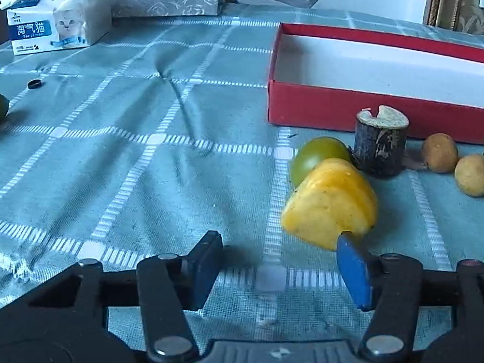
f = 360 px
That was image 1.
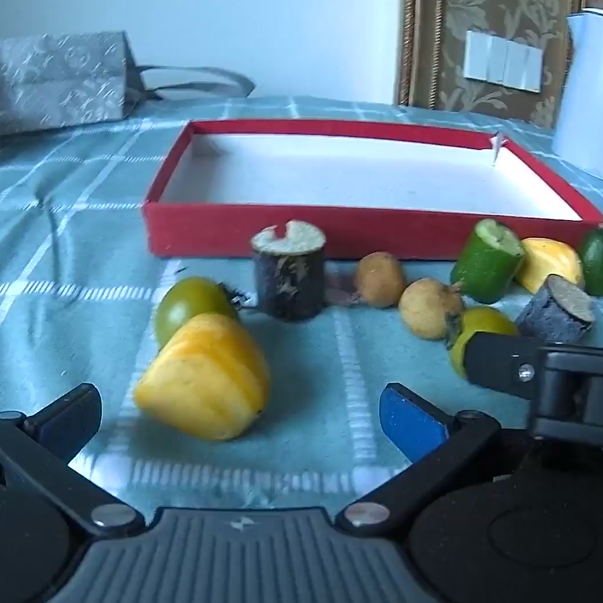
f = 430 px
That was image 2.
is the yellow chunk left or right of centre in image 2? Left.
